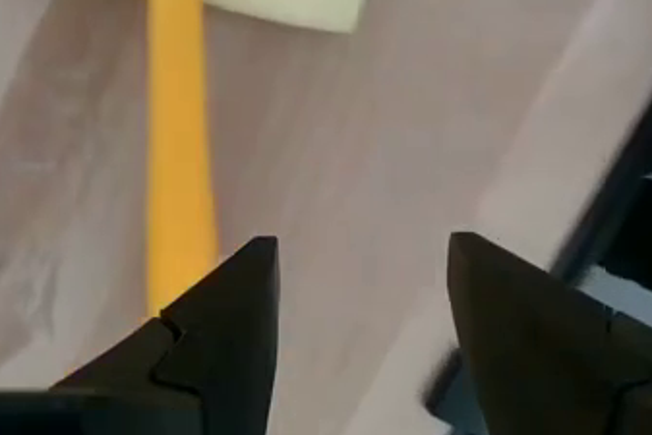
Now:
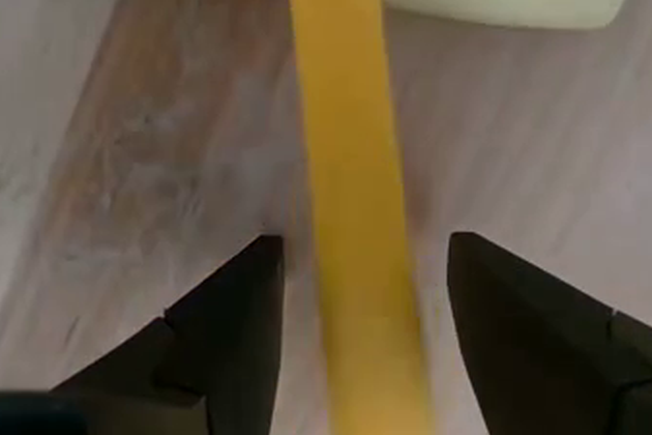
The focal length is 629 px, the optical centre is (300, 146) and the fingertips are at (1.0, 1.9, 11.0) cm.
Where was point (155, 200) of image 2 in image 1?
[68, 129]
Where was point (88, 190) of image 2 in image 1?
[23, 118]
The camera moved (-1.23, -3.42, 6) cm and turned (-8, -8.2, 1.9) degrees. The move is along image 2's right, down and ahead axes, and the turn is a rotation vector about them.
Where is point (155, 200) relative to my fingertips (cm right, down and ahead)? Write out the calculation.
In image 1: (68, 129)
Lens distortion: small
Corrected for the turn = (68, 129) rotated by (8, 8.2, -1.9) degrees = (162, 49)
Shift in y = 49 - 200 = -151 px
Pixels from centre = 49 - 146 = -97 px
Depth = (focal length · move down - pixels from centre · move ahead) / shift = (629 · (-3.42) - (-97) · 6) / (-151) = (-2151.18 - (-582)) / (-151) = -1569.18 / (-151) = 10.4 cm
Right of the camera = (x - centre x) · depth / focal length = (155 - 300) · 10.4 / 629 = -2.4 cm
Down from the camera = (y - centre y) · depth / focal length = (200 - 146) · 10.4 / 629 = 0.9 cm
From the fingertips = (right, down, depth) - fingertips = (-2.4, 0.9, 10.4) - (1.0, 1.9, 11.0) = (-3.4, -1.0, -0.6) cm
Would the fingertips close on that exact spot? maybe
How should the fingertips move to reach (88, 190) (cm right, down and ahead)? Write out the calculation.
In image 1: (23, 118)
Lens distortion: small
Corrected for the turn = (23, 118) rotated by (8, 8.2, -1.9) degrees = (120, 40)
Shift in y = 40 - 190 = -150 px
Pixels from centre = 40 - 146 = -106 px
Depth = (focal length · move down - pixels from centre · move ahead) / shift = (629 · (-3.42) - (-106) · 6) / (-150) = (-2151.18 - (-636)) / (-150) = -1515.18 / (-150) = 10.1 cm
Right of the camera = (x - centre x) · depth / focal length = (88 - 300) · 10.1 / 629 = -3.4 cm
Down from the camera = (y - centre y) · depth / focal length = (190 - 146) · 10.1 / 629 = 0.7 cm
From the fingertips = (right, down, depth) - fingertips = (-3.4, 0.7, 10.1) - (1.0, 1.9, 11.0) = (-4.4, -1.2, -0.9) cm
Would the fingertips close on that exact spot? maybe
